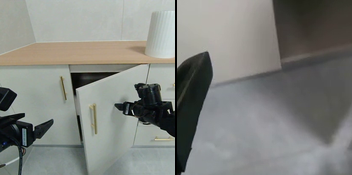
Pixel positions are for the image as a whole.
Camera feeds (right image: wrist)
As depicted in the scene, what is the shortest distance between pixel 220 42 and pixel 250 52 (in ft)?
0.300

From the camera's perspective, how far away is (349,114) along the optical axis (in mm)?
837

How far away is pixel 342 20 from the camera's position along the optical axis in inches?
32.87

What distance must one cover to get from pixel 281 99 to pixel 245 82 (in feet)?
0.434

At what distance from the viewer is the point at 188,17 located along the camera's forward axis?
1.797ft

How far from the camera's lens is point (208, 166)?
0.827m

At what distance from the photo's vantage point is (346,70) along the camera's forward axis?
2.951 feet

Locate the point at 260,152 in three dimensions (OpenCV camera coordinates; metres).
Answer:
(-0.008, 0.188, 0.826)

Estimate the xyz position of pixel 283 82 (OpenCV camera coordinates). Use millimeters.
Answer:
(65, -19, 908)

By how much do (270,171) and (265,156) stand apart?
43 mm

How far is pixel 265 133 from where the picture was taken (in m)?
0.846

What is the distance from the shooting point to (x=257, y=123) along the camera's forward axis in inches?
33.96

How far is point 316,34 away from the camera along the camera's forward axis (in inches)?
32.63

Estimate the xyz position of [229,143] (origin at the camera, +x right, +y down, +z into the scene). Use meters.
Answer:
(-0.101, 0.163, 0.848)

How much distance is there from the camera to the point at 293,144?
0.824 meters

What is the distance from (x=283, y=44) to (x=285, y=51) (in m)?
0.025
